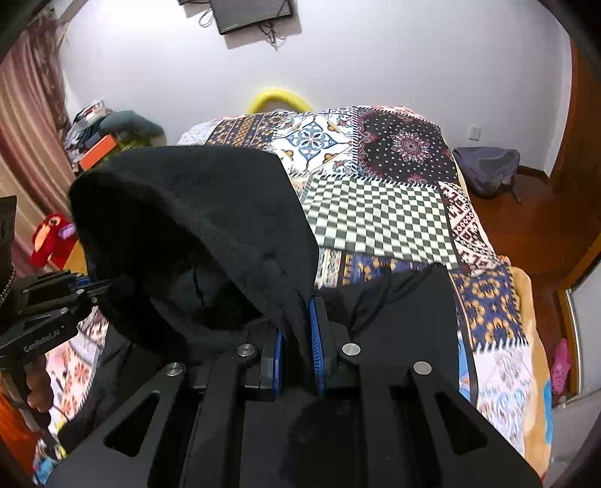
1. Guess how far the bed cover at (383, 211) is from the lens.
36.5 cm
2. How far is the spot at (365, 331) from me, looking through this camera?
23.2 cm
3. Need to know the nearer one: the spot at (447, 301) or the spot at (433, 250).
the spot at (447, 301)
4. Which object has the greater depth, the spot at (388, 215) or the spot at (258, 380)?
the spot at (388, 215)
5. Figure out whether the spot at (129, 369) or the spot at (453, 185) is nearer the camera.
the spot at (129, 369)
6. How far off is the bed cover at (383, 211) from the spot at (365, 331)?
21.6 cm
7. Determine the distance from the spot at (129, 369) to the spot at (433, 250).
46.7 cm
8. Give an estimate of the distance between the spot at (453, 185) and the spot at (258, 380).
50.9 cm
